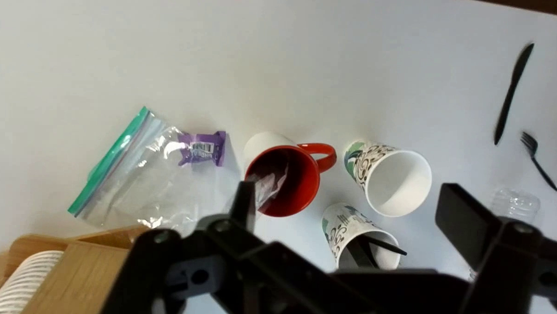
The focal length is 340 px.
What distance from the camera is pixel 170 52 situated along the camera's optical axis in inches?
16.74

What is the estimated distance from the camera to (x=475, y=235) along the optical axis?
0.130 meters

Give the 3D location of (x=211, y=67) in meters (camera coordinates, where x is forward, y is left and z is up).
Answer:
(0.439, 0.087, 0.115)

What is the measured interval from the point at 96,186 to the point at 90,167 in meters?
0.026

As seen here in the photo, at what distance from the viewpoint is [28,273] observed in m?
0.385

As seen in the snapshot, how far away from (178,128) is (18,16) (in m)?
0.210

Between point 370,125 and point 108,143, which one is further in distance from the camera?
point 370,125

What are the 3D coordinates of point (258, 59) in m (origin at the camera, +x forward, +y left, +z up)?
(0.448, 0.026, 0.128)

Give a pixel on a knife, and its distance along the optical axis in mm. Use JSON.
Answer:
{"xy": [511, 93], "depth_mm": 533}

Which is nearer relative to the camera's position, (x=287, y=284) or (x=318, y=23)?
(x=287, y=284)

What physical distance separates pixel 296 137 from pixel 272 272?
1.337 ft

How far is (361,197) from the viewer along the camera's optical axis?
53.7 cm

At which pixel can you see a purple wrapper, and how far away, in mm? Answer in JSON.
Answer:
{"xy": [205, 148], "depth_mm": 443}

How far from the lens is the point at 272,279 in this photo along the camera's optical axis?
0.276 ft

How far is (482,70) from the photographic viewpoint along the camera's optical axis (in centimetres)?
51.4

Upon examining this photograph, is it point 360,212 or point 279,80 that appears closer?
point 279,80

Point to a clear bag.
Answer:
(136, 181)

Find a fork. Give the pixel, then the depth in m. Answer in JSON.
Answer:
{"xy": [538, 164], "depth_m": 0.583}

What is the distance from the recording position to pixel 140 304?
0.081 metres

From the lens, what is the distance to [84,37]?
1.323 feet

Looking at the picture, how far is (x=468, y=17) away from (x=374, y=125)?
0.662 feet
